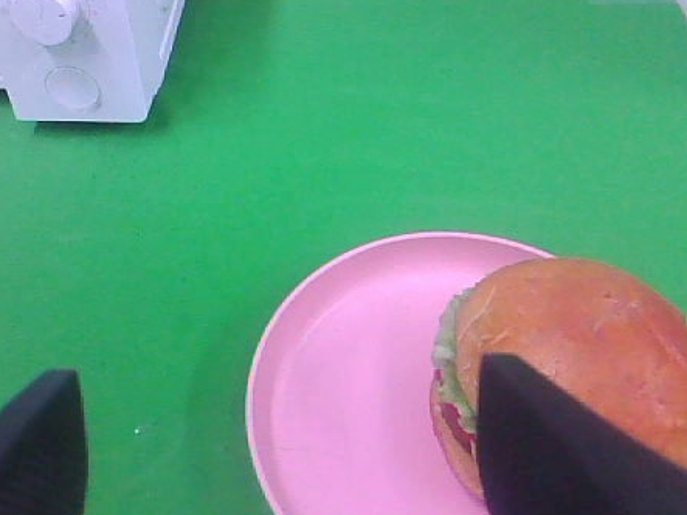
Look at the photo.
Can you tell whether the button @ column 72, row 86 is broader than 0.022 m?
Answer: Yes.
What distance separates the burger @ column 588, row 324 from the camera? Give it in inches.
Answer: Approx. 12.6 in.
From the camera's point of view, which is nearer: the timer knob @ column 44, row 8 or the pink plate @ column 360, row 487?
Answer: The pink plate.
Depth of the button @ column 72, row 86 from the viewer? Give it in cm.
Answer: Approx. 50.8 cm.
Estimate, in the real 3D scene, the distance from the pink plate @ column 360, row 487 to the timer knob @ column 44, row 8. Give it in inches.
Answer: Approx. 12.3 in.
